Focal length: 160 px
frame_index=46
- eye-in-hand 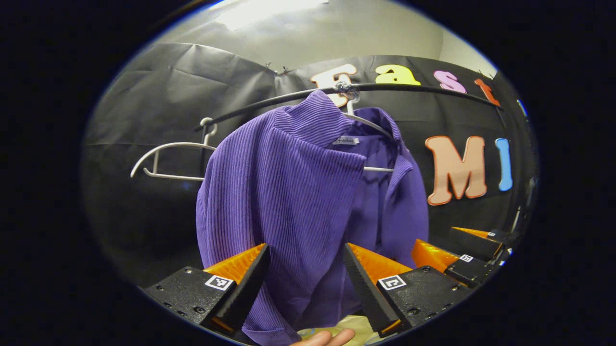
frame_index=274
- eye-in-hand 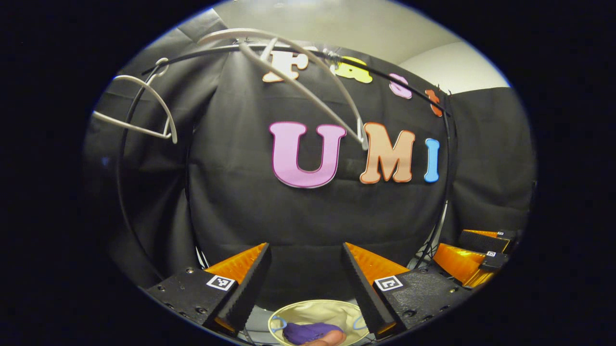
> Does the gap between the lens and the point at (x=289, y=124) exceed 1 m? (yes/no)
no
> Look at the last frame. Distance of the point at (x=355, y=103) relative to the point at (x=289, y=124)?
0.313 m
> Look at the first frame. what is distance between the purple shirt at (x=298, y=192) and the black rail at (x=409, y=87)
0.288 m
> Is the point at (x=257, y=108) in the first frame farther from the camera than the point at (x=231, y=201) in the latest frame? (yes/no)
no
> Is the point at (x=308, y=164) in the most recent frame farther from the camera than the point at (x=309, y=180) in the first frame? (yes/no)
yes
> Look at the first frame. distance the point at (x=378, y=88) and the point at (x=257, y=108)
0.246 m
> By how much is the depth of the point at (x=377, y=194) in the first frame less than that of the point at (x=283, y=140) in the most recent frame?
0.345 m
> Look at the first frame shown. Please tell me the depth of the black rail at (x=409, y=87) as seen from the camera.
0.193 m
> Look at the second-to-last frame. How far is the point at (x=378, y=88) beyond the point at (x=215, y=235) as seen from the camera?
0.101 m
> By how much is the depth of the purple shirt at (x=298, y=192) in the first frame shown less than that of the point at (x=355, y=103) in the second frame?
0.447 m
